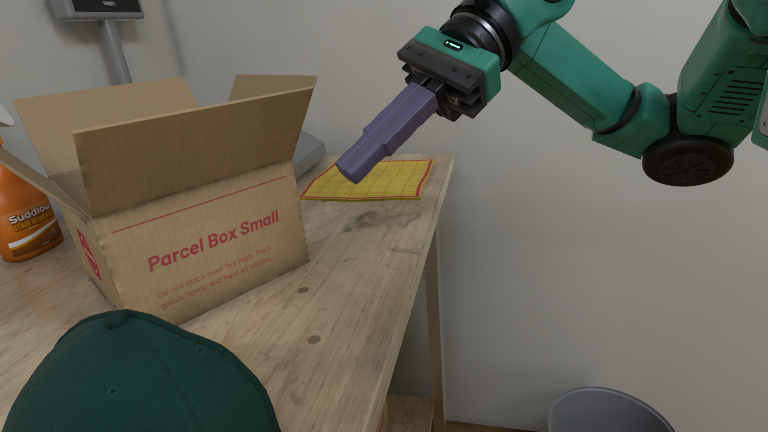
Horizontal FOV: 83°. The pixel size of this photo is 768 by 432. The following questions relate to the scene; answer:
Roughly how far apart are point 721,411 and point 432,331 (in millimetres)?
774

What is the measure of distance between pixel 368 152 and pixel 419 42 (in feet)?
0.37

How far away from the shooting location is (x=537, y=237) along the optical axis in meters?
1.04

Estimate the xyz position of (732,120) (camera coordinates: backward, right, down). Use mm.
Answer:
(-446, 354, -97)

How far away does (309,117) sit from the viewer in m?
1.05

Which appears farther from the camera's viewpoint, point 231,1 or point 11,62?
point 231,1

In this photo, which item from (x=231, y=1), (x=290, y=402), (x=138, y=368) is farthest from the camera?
(x=231, y=1)

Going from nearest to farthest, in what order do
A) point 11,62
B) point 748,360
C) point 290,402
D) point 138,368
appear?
point 138,368
point 290,402
point 11,62
point 748,360

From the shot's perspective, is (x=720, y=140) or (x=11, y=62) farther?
(x=11, y=62)

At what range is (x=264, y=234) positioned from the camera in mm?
498

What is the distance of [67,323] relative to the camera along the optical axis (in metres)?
0.47

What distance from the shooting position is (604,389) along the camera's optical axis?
3.442 ft

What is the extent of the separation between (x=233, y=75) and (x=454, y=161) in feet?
1.86

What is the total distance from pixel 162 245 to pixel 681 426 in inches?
53.32

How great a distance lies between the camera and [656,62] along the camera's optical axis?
843 mm

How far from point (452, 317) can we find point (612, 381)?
447 mm

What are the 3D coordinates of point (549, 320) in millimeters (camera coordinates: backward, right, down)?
(-1125, 424, 268)

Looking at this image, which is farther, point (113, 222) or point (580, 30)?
point (580, 30)

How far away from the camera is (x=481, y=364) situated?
4.042 ft

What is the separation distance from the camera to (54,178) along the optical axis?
1.692 ft

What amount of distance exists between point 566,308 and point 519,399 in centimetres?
33.6

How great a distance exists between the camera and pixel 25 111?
52.0 centimetres

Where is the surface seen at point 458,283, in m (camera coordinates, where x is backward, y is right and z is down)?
(-1.143, 0.194, 0.176)
